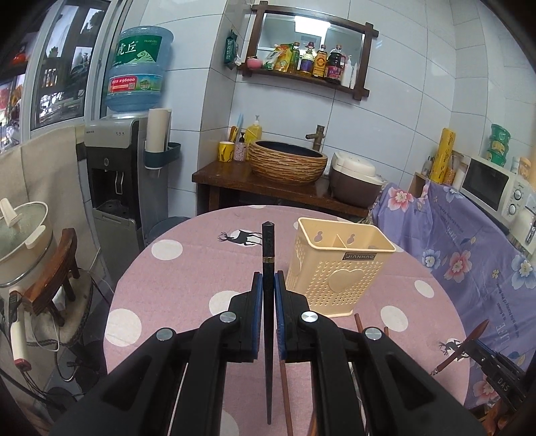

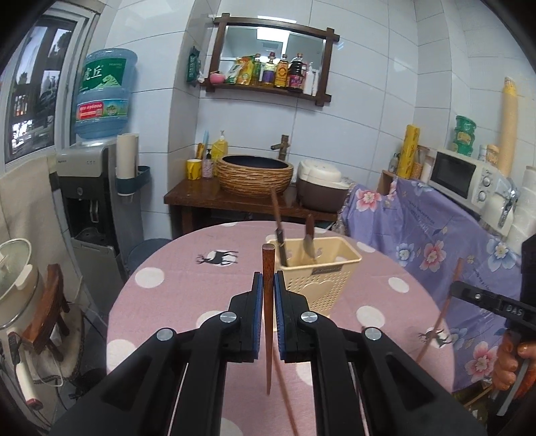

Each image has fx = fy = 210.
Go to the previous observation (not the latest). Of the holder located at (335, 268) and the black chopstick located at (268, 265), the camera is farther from the holder.
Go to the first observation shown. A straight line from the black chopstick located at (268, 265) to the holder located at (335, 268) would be 17 cm long.
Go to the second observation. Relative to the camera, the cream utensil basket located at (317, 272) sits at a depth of 28 cm.
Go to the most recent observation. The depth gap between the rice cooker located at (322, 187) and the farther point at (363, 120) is 31 cm.
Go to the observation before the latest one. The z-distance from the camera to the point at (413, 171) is 113 cm.
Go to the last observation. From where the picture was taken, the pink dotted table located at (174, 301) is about 36 cm away.
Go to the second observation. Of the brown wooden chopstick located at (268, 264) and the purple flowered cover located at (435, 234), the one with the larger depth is the purple flowered cover.
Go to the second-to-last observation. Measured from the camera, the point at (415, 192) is 112 cm away.
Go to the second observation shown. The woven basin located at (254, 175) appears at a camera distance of 84 cm.
